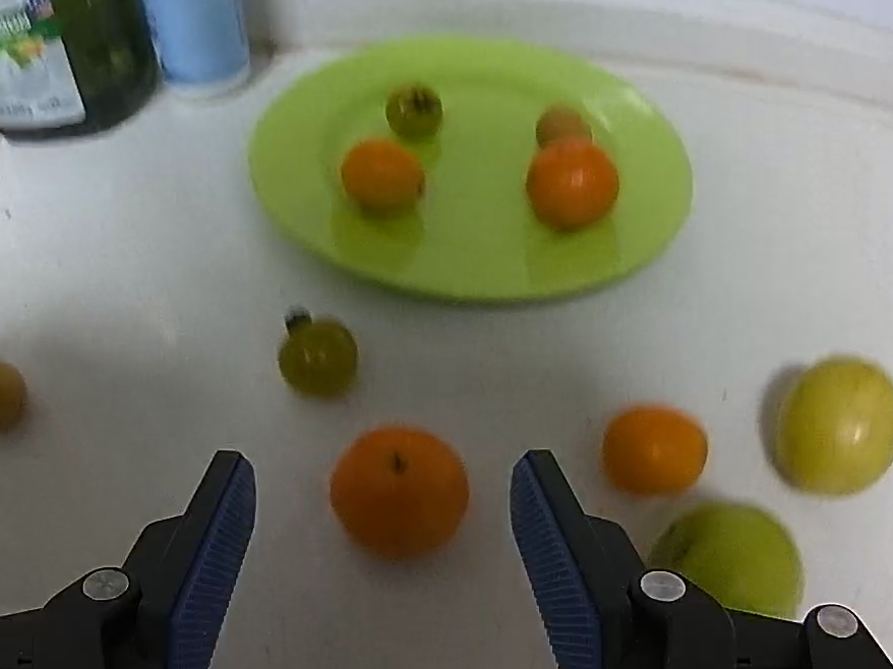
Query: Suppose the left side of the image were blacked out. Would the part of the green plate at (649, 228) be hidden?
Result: No
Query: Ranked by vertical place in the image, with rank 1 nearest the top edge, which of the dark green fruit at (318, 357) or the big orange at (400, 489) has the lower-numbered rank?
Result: The dark green fruit
